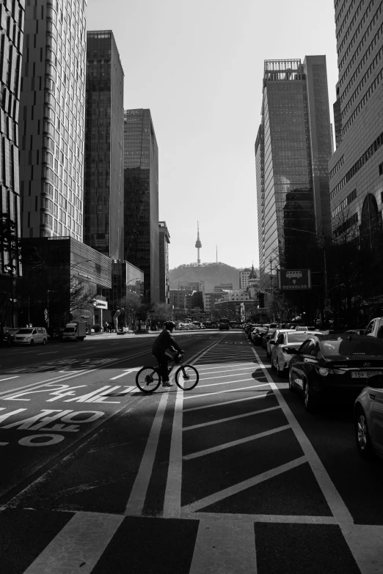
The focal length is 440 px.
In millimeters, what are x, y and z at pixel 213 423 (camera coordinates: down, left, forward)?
(2280, -362, 7375)

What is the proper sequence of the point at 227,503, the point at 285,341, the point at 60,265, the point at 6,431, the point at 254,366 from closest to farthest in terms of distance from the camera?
the point at 227,503
the point at 6,431
the point at 285,341
the point at 254,366
the point at 60,265

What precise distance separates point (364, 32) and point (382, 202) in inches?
1229

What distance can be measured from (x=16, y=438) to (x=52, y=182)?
260ft

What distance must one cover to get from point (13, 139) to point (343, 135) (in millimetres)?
54962

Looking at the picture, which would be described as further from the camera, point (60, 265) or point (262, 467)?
point (60, 265)

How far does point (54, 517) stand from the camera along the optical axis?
363 cm

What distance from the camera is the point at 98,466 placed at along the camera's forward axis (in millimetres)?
5027

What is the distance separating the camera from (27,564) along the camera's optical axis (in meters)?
2.92

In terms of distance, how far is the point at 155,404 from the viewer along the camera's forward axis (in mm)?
9133

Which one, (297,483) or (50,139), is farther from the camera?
(50,139)

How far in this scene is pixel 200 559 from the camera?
2971 mm

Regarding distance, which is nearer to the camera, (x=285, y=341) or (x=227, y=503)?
(x=227, y=503)

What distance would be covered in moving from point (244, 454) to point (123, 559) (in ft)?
9.19

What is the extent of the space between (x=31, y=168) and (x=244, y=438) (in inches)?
3139

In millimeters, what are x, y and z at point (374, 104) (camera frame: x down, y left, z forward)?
(-25824, -25875, 62406)

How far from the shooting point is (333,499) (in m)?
4.06

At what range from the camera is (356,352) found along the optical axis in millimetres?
7992

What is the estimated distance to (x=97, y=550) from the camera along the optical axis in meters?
3.08

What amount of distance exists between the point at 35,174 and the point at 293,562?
82.1 meters

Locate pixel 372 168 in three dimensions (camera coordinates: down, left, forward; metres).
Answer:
(-16.64, -25.32, 61.81)

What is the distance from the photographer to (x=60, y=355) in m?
23.9

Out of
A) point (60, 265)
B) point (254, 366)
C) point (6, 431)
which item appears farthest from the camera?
point (60, 265)
